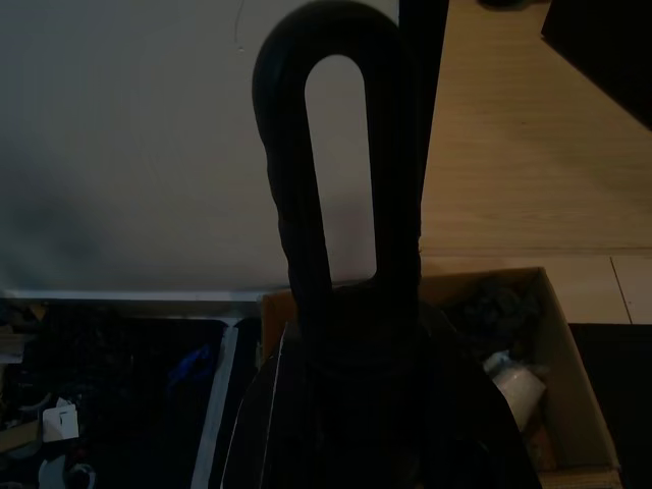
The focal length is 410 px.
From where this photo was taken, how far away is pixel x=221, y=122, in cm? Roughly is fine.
39cm
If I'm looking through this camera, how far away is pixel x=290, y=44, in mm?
65mm
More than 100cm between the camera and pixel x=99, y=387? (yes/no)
no
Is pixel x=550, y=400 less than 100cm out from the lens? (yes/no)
yes
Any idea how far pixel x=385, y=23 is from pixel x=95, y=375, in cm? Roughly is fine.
83cm
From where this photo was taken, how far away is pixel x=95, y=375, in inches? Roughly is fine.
29in
